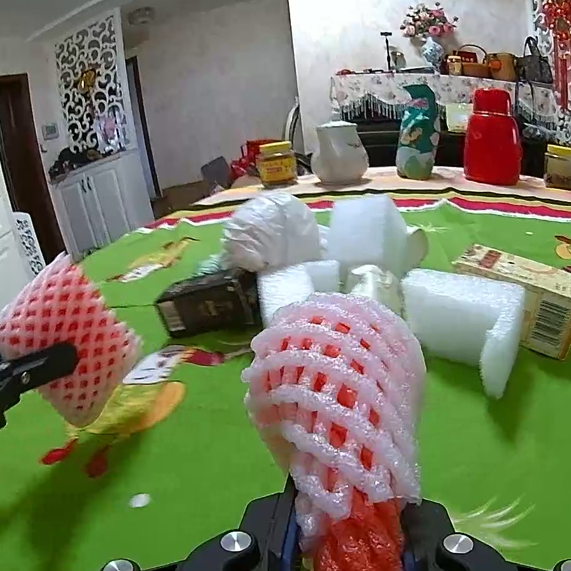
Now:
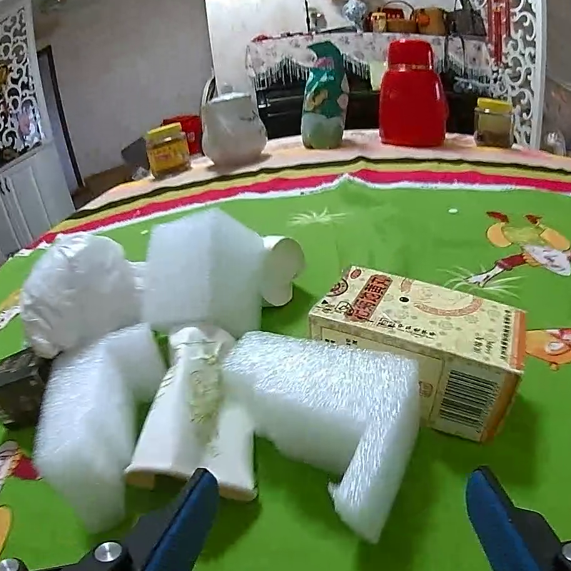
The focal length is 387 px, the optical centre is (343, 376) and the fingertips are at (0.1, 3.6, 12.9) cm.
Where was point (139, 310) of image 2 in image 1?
[321, 255]
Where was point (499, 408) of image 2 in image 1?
[569, 332]
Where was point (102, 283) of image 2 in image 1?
[301, 228]
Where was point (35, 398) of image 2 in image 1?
[225, 303]
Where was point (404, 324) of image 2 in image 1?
[513, 273]
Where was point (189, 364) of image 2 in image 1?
[375, 283]
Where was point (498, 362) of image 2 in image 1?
[570, 296]
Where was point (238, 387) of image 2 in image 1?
[413, 295]
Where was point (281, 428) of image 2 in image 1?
[442, 317]
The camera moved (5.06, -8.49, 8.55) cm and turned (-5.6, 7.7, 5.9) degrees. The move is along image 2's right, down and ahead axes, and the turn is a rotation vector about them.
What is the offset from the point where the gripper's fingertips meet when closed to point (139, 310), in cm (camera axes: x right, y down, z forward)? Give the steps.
Match in image 1: (321, 255)
Lens distortion: too large to triangulate
Estimated depth ≈ 19.5 cm
Right of the camera ≈ -11.6 cm
Down from the camera ≈ -3.7 cm
Offset = (right, down, depth) - fingertips = (-11.6, -3.7, 19.5) - (0.1, 3.6, 12.9) = (-11.7, -7.3, 6.6) cm
Would the fingertips close on that exact spot? no
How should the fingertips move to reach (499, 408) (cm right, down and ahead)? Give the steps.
Match in image 1: (569, 332)
Lens distortion: too large to triangulate
Estimated depth ≈ 16.3 cm
Right of the camera ≈ 7.0 cm
Down from the camera ≈ 1.4 cm
Offset = (right, down, depth) - fingertips = (7.0, 1.4, 16.3) - (0.1, 3.6, 12.9) = (6.9, -2.2, 3.4) cm
Would the fingertips close on that exact spot? no
